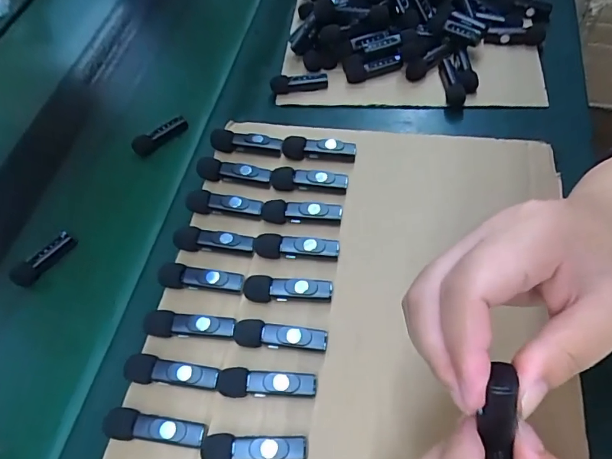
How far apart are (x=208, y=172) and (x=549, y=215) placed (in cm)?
29.1

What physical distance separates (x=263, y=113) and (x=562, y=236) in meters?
0.41

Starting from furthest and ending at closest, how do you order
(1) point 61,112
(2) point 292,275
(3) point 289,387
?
(1) point 61,112 > (2) point 292,275 > (3) point 289,387

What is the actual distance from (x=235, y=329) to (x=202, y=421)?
0.209ft

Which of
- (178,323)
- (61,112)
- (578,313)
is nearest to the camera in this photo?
(578,313)

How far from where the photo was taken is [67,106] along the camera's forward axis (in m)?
0.87

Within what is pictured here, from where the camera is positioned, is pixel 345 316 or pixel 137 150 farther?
pixel 137 150

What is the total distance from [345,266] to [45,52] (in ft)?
2.85

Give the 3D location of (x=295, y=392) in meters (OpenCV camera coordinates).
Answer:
(-0.007, 0.106, 0.281)

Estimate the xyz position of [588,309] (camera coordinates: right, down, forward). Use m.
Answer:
(0.107, 0.030, 0.164)

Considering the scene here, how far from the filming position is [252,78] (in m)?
0.54

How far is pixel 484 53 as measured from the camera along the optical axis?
1.729 ft

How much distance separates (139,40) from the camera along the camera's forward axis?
52.94 inches

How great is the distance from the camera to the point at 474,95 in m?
0.48

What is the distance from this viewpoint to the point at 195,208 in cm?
37.4

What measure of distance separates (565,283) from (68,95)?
36.58 inches

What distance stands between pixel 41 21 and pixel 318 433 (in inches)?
36.10

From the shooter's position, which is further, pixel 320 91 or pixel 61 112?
pixel 61 112

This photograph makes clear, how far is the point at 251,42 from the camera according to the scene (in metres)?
0.56

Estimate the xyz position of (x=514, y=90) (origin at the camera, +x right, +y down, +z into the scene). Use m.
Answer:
(0.223, -0.147, 0.480)

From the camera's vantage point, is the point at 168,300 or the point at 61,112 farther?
the point at 61,112

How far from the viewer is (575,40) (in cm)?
51.3

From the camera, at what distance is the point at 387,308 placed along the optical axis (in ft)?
1.04
